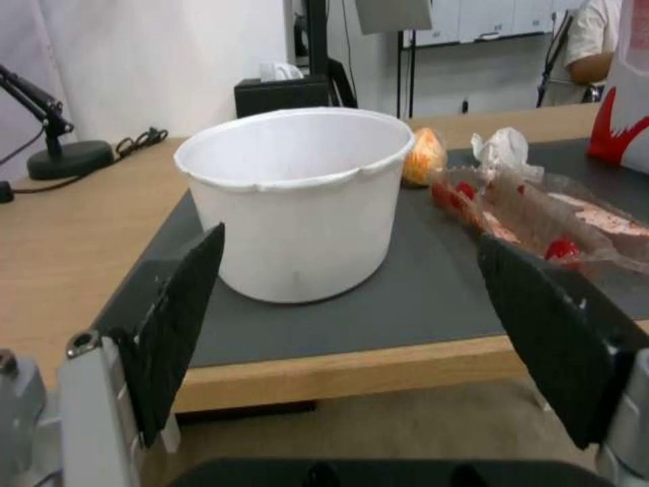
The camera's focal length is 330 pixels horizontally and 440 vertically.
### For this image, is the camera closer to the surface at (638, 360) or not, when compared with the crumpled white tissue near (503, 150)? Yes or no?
yes

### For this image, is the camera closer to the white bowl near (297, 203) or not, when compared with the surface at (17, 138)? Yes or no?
yes

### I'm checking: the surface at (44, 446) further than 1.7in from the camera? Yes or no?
yes

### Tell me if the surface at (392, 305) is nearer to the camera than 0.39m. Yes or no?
yes

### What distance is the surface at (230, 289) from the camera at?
~320mm

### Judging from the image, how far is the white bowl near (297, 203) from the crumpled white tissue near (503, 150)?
~380mm

